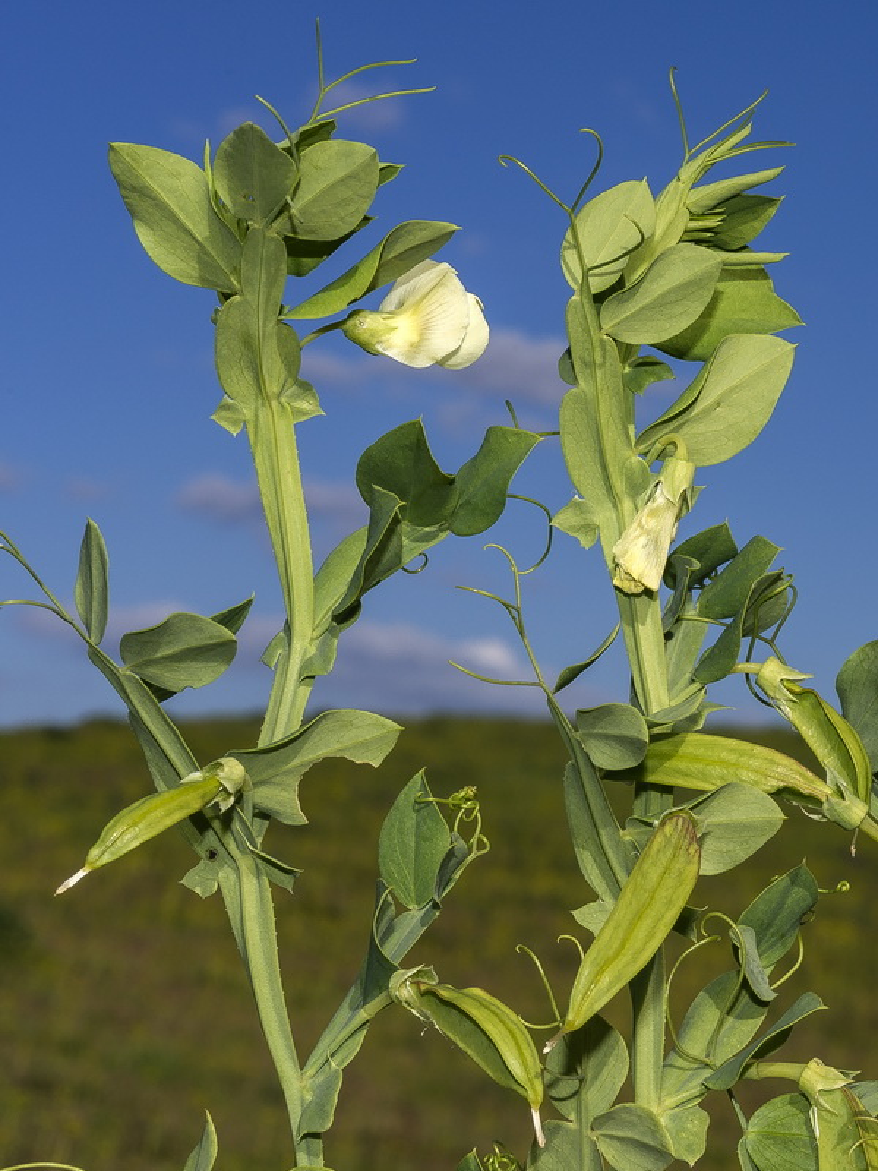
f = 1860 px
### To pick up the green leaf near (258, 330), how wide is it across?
Around 1.3 cm across.

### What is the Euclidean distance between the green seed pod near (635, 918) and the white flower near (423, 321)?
About 11.0 cm, straight-line.

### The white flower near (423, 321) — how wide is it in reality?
Somewhere near 1.8 cm.

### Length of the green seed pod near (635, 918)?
Roughly 4.2 cm at its longest.

